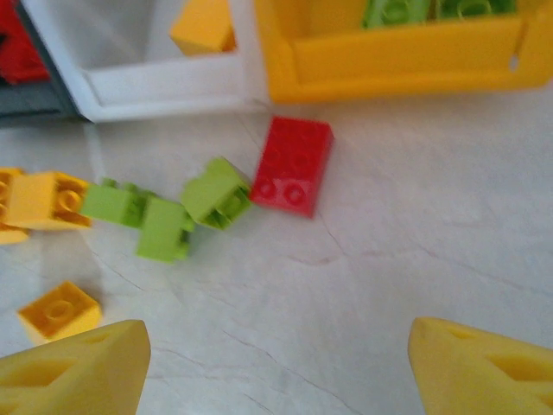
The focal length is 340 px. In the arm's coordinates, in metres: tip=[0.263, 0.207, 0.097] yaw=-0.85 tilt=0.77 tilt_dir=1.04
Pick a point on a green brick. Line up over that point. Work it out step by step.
Green brick: at (108, 202)
Going straight down, the gripper lands at: (326, 320)
Error right in the image ≈ -0.113 m
Error up in the image ≈ 0.064 m
Image right, in the arm's axes = (cos(yaw), sin(yaw)) = (cos(-0.85), sin(-0.85)) = (0.660, -0.751)
Image up, in the arm's axes = (-sin(yaw), cos(yaw)) = (0.751, 0.660)
Move = error right · image right + error up · image up = -0.113 · (0.660, -0.751) + 0.064 · (0.751, 0.660) = (-0.027, 0.127) m
New position = tip + move = (0.263, 0.207) + (-0.027, 0.127) = (0.236, 0.334) m
Length of the move = √((-0.027)² + 0.127²) = 0.130 m
Lined up to begin with (within 0.02 m)? 0.130 ≥ 0.02, so no
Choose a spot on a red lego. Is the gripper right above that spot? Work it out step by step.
Red lego: at (290, 170)
Going straight down, the gripper lands at: (326, 320)
Error right in the image ≈ -0.010 m
Error up in the image ≈ 0.073 m
Image right, in the arm's axes = (cos(yaw), sin(yaw)) = (cos(-0.85), sin(-0.85)) = (0.660, -0.751)
Image up, in the arm's axes = (-sin(yaw), cos(yaw)) = (0.751, 0.660)
Move = error right · image right + error up · image up = -0.010 · (0.660, -0.751) + 0.073 · (0.751, 0.660) = (0.048, 0.056) m
New position = tip + move = (0.263, 0.207) + (0.048, 0.056) = (0.311, 0.263) m
Length of the move = √(0.048² + 0.056²) = 0.074 m
Lined up (within 0.02 m)? 0.074 ≥ 0.02, so no
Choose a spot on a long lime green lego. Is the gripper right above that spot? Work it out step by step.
Long lime green lego: at (213, 198)
Going straight down, the gripper lands at: (326, 320)
Error right in the image ≈ -0.048 m
Error up in the image ≈ 0.059 m
Image right, in the arm's axes = (cos(yaw), sin(yaw)) = (cos(-0.85), sin(-0.85)) = (0.660, -0.751)
Image up, in the arm's axes = (-sin(yaw), cos(yaw)) = (0.751, 0.660)
Move = error right · image right + error up · image up = -0.048 · (0.660, -0.751) + 0.059 · (0.751, 0.660) = (0.013, 0.075) m
New position = tip + move = (0.263, 0.207) + (0.013, 0.075) = (0.276, 0.282) m
Length of the move = √(0.013² + 0.075²) = 0.076 m
Lined up (within 0.02 m)? 0.076 ≥ 0.02, so no
